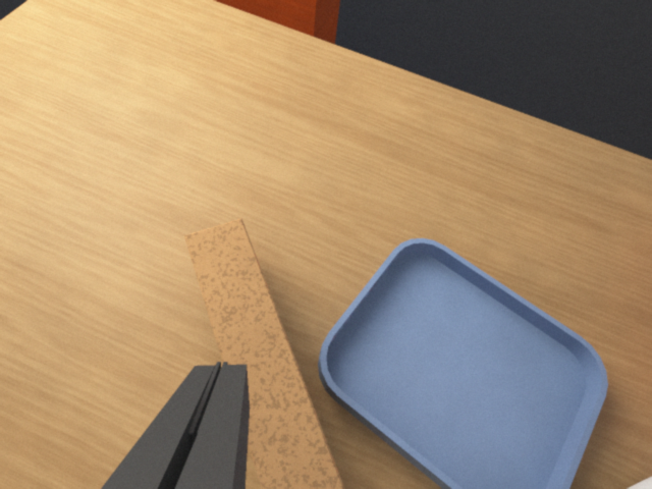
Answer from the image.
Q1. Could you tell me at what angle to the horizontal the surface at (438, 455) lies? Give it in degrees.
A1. ~0 degrees

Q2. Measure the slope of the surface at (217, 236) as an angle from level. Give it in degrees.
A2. ~0 degrees

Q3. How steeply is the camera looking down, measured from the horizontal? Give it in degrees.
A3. ~62 degrees

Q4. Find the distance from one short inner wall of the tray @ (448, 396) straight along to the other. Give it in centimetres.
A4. ~12.3 cm

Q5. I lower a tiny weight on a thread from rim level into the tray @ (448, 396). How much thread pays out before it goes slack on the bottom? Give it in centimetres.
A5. ~1.3 cm

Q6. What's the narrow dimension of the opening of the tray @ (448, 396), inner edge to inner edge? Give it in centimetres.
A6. ~9.9 cm

